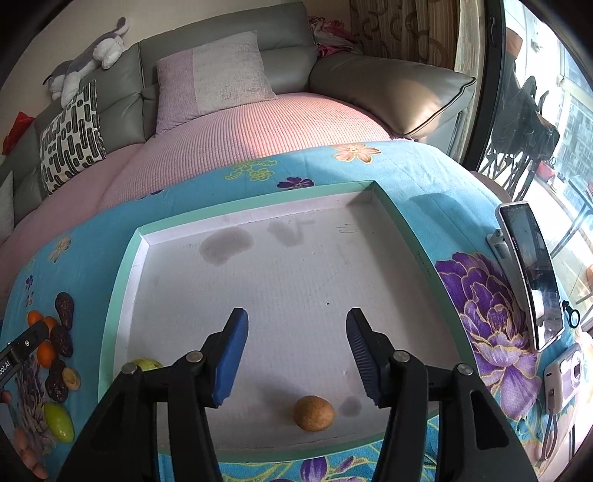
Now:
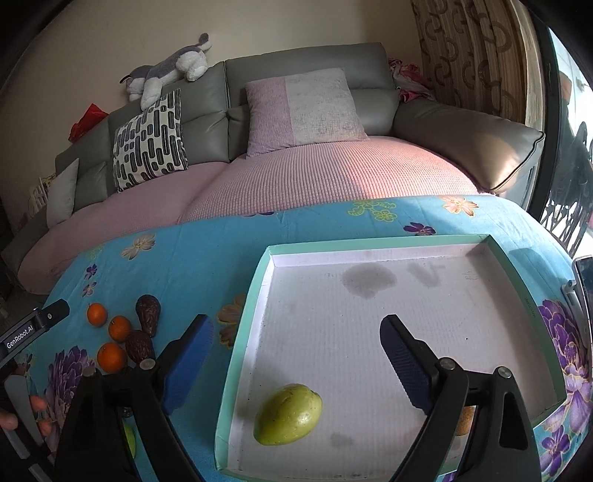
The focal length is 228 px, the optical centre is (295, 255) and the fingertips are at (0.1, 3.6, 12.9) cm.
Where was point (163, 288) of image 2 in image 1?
[75, 283]
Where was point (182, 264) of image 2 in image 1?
[88, 256]
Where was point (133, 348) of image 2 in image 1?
[54, 341]
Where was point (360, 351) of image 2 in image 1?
[206, 318]
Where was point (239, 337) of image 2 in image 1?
[109, 316]
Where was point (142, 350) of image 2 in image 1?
[60, 342]
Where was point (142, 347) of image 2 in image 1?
[60, 339]
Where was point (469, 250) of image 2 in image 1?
[350, 200]
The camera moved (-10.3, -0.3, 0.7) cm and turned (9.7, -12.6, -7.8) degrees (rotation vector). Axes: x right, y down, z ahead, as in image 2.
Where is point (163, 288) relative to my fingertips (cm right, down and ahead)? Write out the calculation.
In image 1: (75, 283)
Lens distortion: too large to triangulate
Depth ≈ 27.8 cm
Right of the camera ≈ -18.4 cm
Down from the camera ≈ 4.6 cm
From the fingertips = (right, down, depth) − fingertips = (-18.4, 4.6, 27.8) − (0.1, 3.6, 12.9) = (-18.5, 1.0, 14.9) cm
Between the fingers? no
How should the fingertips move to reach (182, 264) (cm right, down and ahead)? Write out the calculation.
In image 1: (88, 256)
Lens distortion: too large to triangulate
Depth ≈ 31.2 cm
Right of the camera ≈ -16.9 cm
Down from the camera ≈ 1.3 cm
From the fingertips = (right, down, depth) − fingertips = (-16.9, 1.3, 31.2) − (0.1, 3.6, 12.9) = (-17.0, -2.3, 18.3) cm
Between the fingers? no
